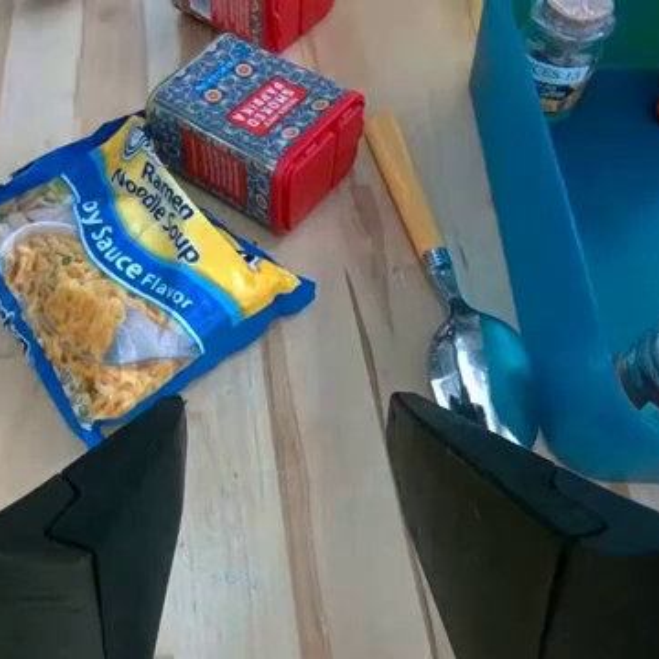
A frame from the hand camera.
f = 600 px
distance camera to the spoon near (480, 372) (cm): 24.3
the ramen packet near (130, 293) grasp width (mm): 95
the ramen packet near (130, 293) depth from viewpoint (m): 0.236
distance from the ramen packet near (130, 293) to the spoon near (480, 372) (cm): 14.4
